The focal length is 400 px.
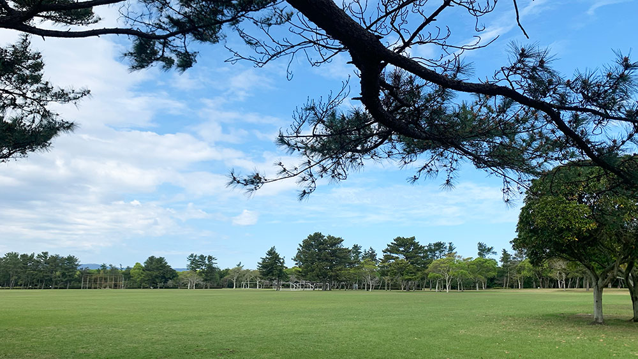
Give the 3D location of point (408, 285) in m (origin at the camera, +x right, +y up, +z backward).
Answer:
(11.40, -13.47, -50.72)

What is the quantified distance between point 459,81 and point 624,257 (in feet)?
36.5

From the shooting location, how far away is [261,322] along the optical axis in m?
12.1

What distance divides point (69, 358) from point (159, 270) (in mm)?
60300

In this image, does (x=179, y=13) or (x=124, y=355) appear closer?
(x=179, y=13)

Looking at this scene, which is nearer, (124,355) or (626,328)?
(124,355)

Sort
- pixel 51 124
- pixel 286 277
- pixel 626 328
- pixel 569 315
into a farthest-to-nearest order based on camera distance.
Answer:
pixel 286 277
pixel 569 315
pixel 626 328
pixel 51 124

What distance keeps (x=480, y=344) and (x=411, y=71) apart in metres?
7.11

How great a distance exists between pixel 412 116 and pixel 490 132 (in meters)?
0.73

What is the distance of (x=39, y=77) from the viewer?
6.64m

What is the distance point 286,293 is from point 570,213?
32397mm

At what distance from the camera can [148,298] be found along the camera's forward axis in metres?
28.1

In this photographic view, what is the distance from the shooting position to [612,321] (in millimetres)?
12164

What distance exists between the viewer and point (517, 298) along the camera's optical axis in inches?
1106

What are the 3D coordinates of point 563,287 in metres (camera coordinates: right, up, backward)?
(30.82, -13.58, -50.22)

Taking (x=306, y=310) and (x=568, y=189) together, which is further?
(x=306, y=310)

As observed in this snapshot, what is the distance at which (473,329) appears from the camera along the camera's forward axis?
1047 cm

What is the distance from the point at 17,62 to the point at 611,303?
25.7m

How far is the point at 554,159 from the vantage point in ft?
12.4

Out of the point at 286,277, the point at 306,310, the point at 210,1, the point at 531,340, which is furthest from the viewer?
the point at 286,277

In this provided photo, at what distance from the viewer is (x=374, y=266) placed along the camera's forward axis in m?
51.8

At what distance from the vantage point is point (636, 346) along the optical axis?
7828 millimetres

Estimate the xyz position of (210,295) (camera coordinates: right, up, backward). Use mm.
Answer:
(-9062, -9730, -33406)
